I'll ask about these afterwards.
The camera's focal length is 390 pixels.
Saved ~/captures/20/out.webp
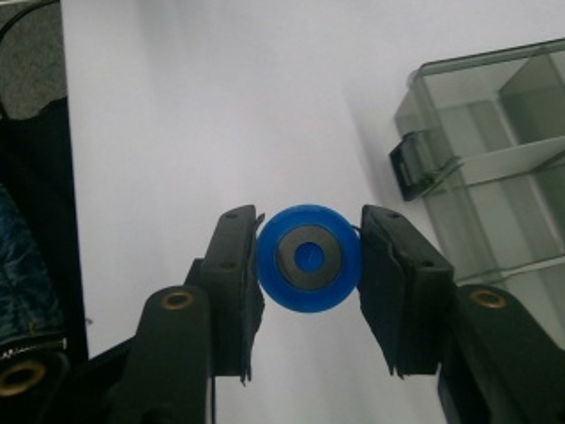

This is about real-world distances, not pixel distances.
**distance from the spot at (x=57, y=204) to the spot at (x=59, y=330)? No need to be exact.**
Approximately 87 mm

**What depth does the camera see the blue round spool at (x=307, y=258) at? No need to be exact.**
Approximately 88 mm

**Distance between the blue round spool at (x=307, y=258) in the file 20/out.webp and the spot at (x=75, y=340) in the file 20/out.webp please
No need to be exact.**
Approximately 199 mm

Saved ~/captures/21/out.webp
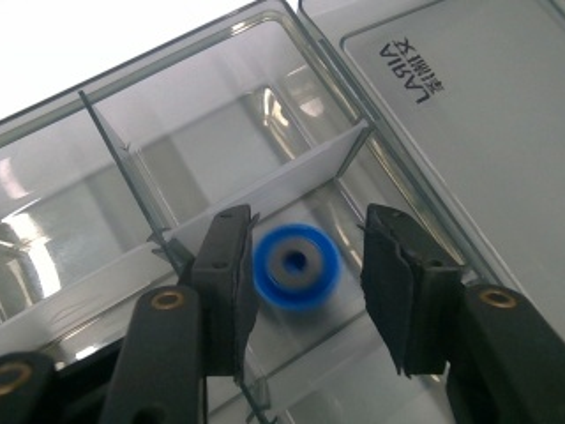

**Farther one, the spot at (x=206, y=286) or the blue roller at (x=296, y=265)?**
The blue roller at (x=296, y=265)

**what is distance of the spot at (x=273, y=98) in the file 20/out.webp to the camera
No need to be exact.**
Approximately 214 mm

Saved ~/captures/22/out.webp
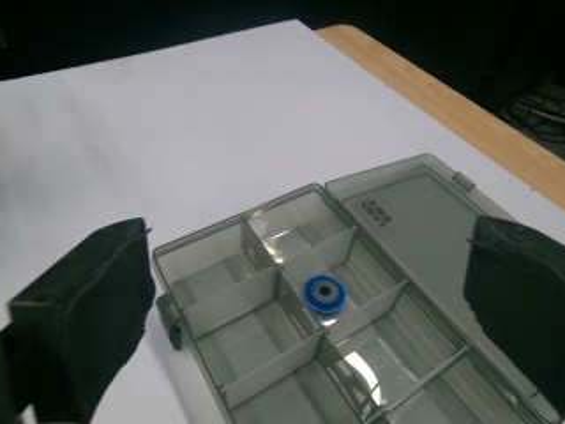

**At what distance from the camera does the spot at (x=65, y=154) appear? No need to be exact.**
Approximately 352 mm

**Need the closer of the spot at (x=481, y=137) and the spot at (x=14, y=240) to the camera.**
The spot at (x=14, y=240)

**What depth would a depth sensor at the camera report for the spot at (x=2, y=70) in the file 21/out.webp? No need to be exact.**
Approximately 147 mm

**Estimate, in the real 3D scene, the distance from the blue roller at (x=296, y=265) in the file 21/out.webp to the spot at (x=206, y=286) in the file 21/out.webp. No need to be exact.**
Approximately 66 mm

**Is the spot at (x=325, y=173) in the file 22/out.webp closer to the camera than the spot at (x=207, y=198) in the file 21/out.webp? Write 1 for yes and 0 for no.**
0

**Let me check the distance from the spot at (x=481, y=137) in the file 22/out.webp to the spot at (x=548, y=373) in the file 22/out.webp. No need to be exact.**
Approximately 415 mm

